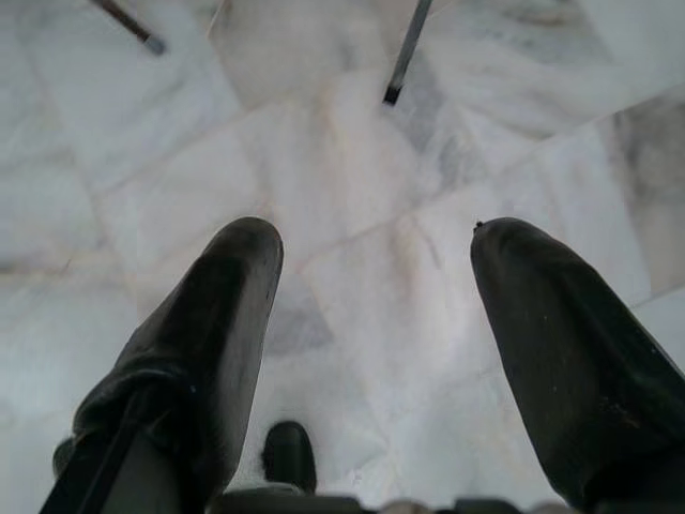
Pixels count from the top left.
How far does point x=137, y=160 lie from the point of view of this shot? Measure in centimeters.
70.2 centimeters
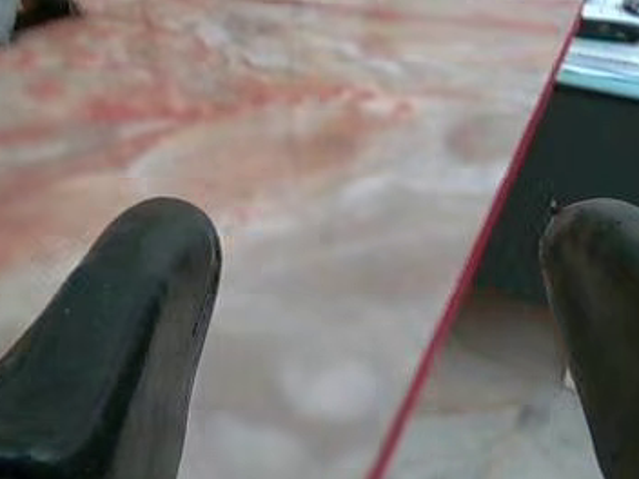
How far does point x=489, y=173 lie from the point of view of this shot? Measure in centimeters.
31.9 centimeters
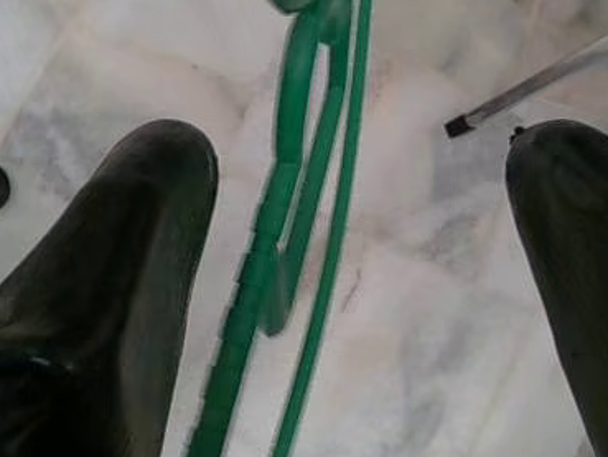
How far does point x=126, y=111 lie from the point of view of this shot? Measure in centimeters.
79.6 centimeters
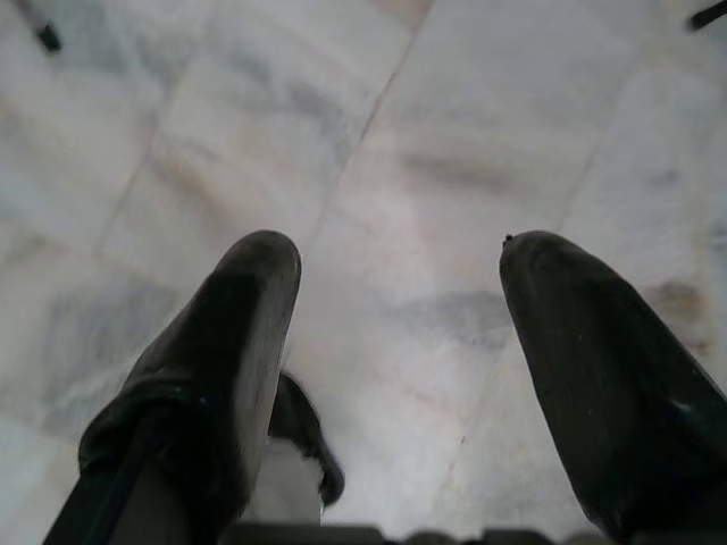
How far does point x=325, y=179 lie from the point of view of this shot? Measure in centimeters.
67.1 centimeters
